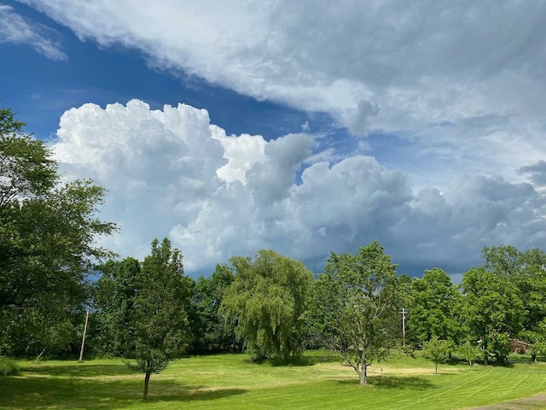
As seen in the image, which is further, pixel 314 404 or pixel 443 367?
pixel 443 367

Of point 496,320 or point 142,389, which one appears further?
point 496,320

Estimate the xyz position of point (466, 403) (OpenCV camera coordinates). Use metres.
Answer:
(9.75, 10.01, 22.09)

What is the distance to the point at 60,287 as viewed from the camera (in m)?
27.7

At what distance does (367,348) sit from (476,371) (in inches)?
845

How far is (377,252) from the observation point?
34938mm

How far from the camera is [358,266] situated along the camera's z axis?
113ft

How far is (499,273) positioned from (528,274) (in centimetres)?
582

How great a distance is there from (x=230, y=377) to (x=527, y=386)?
23665 mm

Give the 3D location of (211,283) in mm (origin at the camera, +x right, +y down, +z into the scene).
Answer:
(-11277, 14232, 79812)

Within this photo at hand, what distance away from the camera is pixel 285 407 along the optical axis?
22797mm

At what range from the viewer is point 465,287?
63.4m

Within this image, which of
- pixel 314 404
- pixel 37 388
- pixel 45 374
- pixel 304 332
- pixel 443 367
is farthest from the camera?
pixel 304 332

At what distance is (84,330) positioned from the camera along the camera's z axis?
53.7m

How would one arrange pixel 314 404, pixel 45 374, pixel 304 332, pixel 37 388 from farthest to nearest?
pixel 304 332 → pixel 45 374 → pixel 37 388 → pixel 314 404

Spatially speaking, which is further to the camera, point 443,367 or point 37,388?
point 443,367

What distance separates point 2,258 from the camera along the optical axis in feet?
84.8

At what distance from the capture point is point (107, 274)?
3369 cm

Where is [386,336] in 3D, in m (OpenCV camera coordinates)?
(8.87, 10.20, 34.09)

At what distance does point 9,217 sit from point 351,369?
126ft

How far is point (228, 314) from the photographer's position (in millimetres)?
52875

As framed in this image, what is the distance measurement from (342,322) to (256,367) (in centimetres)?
1858

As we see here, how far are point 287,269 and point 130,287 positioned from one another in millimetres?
28818
